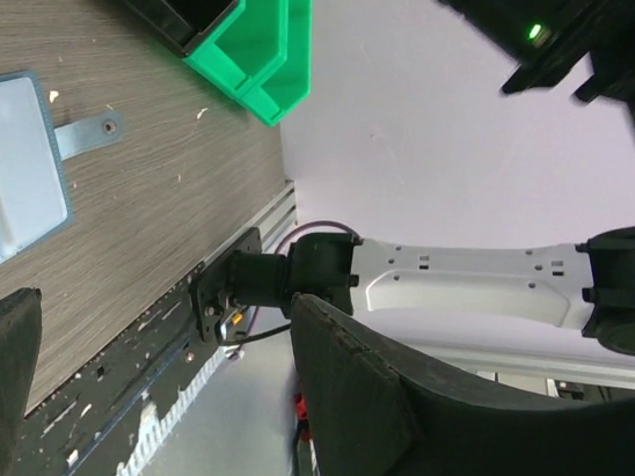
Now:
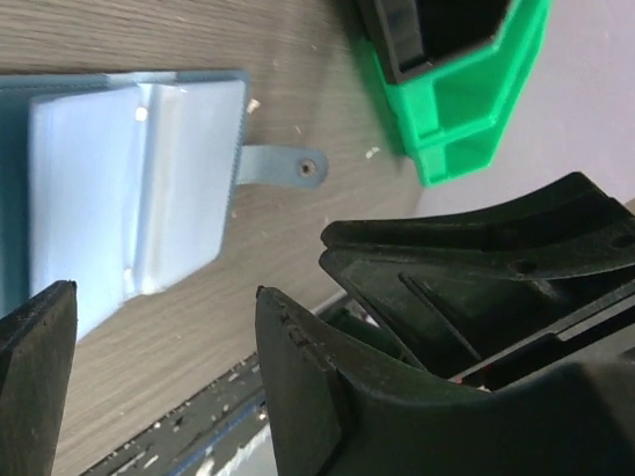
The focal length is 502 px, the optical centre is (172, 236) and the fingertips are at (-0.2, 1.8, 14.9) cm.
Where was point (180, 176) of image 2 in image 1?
[0, 162]
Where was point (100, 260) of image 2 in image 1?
out of view
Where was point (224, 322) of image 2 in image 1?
[107, 277]
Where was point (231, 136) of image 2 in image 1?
[38, 122]
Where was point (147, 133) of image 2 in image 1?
out of view
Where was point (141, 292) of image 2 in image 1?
[4, 259]
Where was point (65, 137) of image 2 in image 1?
out of view
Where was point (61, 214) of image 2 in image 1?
out of view
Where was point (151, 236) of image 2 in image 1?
out of view
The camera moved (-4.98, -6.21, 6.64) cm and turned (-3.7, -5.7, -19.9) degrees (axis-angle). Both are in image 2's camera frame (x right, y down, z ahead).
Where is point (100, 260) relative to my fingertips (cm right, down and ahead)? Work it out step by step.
Same point in image 1: out of view, so can't triangulate
Estimated depth ≈ 19.5 cm
Right of the camera = (x - centre x) * depth / focal length = (100 - 172) * 19.5 / 502 = -2.8 cm
Down from the camera = (y - centre y) * depth / focal length = (260 - 236) * 19.5 / 502 = 0.9 cm
Offset = (right, down, depth) - fingertips = (-2.8, 0.9, 19.5) - (-0.2, 1.8, 14.9) = (-2.6, -0.9, 4.6) cm
Would the fingertips close on that exact spot? no
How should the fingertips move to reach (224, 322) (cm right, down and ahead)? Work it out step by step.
Same point in image 1: (107, 277)
Lens distortion: small
Without the rotation = (107, 277) rotated by (3.7, 5.7, 19.9) degrees = (152, 229)
Parallax in y = 229 - 322 = -93 px
Pixels from centre = 229 - 236 = -7 px
Depth = (focal length * move down - pixels from centre * move ahead) / parallax = (502 * (-6.21) - (-7) * 6.64) / (-93) = (-3117.42 - (-46.48)) / (-93) = -3070.94 / (-93) = 33.0 cm
Right of the camera = (x - centre x) * depth / focal length = (224 - 172) * 33.0 / 502 = 3.4 cm
Down from the camera = (y - centre y) * depth / focal length = (322 - 236) * 33.0 / 502 = 5.7 cm
Offset = (right, down, depth) - fingertips = (3.4, 5.7, 33.0) - (-0.2, 1.8, 14.9) = (3.6, 3.9, 18.1) cm
Would the fingertips close on that exact spot? no
